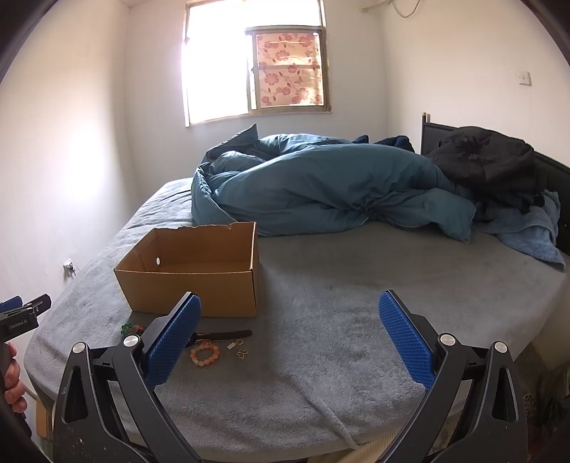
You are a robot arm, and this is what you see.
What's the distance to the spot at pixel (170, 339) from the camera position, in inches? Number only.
2.9
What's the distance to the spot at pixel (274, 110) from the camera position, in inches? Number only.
72.1
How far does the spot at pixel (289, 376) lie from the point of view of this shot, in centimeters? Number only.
27.3
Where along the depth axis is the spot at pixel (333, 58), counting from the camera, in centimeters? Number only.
160.1
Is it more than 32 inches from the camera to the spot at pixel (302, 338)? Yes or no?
no
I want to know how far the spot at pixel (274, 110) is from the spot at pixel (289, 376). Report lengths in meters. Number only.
2.079
